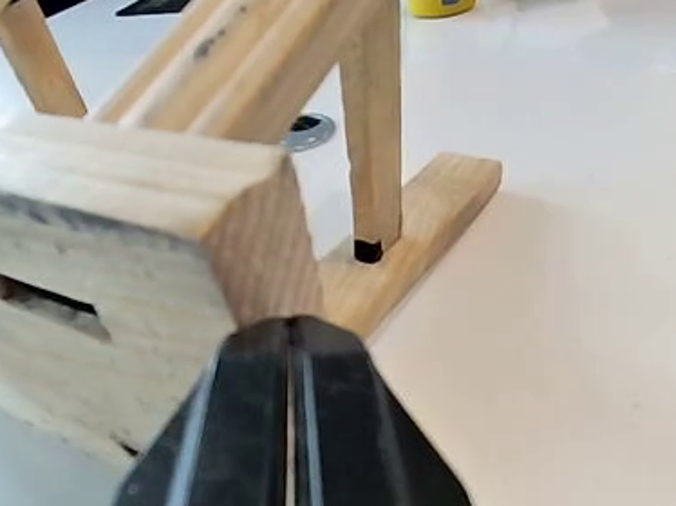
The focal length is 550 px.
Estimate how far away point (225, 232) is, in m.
0.082
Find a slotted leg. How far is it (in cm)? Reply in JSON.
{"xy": [22, 31], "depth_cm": 22.1}
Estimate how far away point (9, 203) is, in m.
0.094
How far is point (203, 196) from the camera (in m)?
0.083
